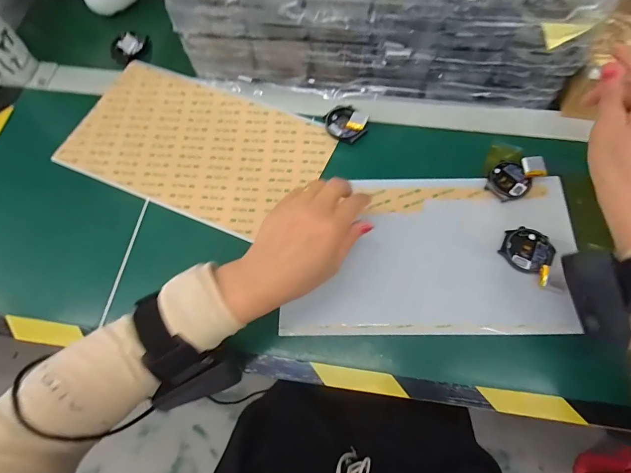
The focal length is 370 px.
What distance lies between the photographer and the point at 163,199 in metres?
0.424

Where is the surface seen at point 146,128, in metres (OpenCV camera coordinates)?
(-0.203, -0.131, 0.464)

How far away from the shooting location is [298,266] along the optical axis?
0.300 metres

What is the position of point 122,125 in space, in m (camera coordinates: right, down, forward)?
(-0.234, -0.135, 0.469)

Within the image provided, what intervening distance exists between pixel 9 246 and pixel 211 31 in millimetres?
397

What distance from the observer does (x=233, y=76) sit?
1.562ft

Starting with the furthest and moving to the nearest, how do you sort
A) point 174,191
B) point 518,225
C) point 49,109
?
point 49,109
point 174,191
point 518,225

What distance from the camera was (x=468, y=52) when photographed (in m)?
0.398

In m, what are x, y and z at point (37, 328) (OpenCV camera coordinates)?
(-0.285, 0.095, 0.397)

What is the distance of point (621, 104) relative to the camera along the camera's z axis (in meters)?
0.278

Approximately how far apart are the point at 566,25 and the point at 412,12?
0.144 m

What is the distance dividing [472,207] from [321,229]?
18.5 centimetres

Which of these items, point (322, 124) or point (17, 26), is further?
point (17, 26)

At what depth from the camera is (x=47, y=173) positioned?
1.736 ft

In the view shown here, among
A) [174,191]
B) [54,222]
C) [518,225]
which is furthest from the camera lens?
[54,222]

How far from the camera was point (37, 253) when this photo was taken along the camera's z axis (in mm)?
558

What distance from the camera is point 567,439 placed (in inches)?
34.26

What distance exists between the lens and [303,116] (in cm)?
45.5

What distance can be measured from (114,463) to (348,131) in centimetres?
108.8

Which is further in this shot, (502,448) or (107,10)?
(502,448)

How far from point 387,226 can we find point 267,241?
145mm

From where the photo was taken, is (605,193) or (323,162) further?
(323,162)

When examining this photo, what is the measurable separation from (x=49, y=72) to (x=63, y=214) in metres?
0.193
